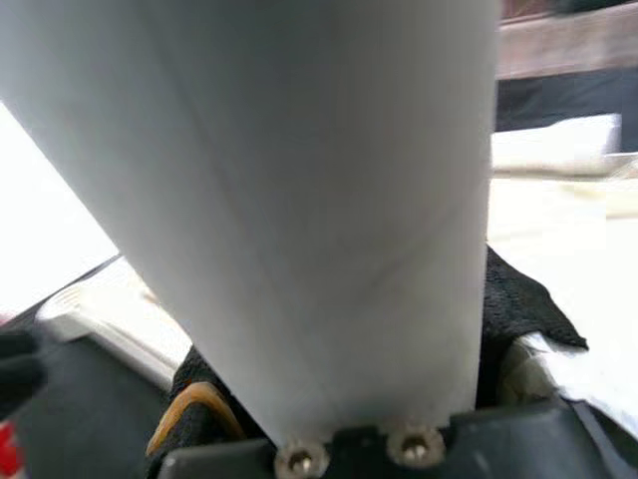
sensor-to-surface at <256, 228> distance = 47 mm
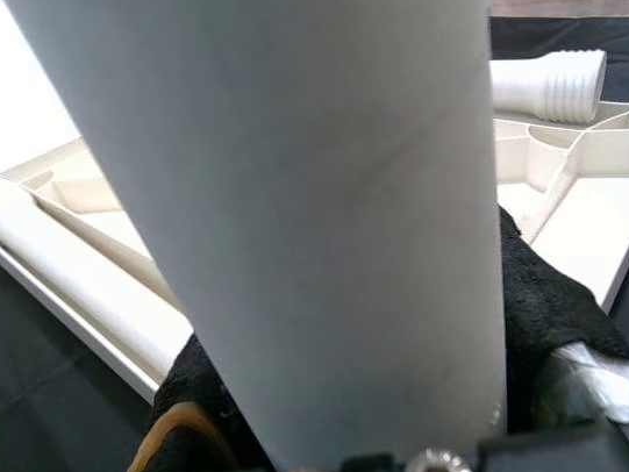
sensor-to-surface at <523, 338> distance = 61 mm
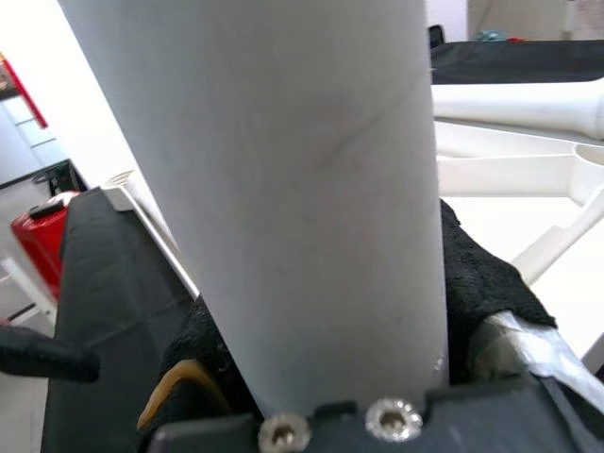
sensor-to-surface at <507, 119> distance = 338 mm
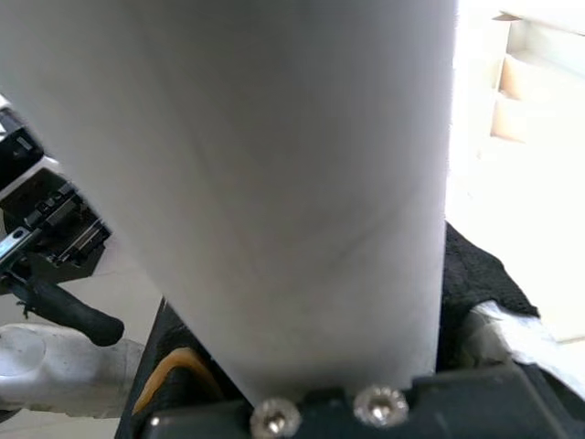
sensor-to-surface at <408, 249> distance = 58 mm
